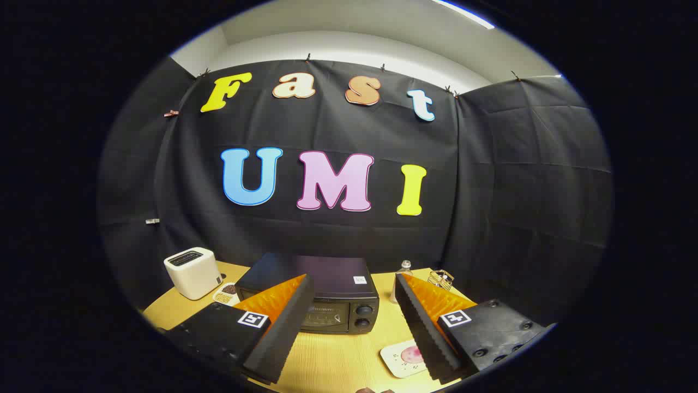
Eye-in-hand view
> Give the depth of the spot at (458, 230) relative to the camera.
~101 cm.
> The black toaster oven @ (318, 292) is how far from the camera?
~33 cm.
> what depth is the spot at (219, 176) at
~70 cm.
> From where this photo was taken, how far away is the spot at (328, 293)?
~33 cm.
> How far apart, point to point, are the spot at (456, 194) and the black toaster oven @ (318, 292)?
~106 cm.
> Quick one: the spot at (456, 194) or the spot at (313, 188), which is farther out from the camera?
The spot at (456, 194).
